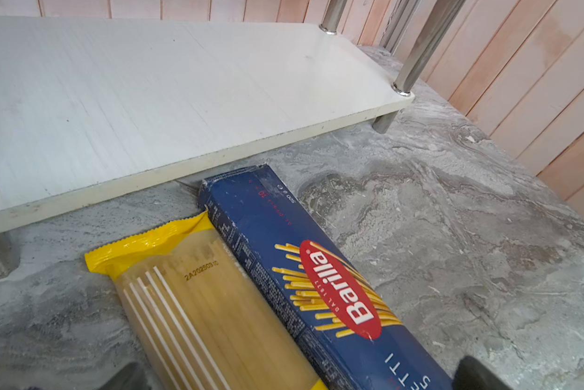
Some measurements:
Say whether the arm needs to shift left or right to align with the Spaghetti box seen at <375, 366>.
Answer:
Right.
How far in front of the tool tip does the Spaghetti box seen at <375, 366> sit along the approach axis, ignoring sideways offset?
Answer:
7.7 centimeters.
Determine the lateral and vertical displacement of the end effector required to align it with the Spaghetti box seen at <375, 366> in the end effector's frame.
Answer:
Right 5.2 centimeters, then down 10.0 centimeters.
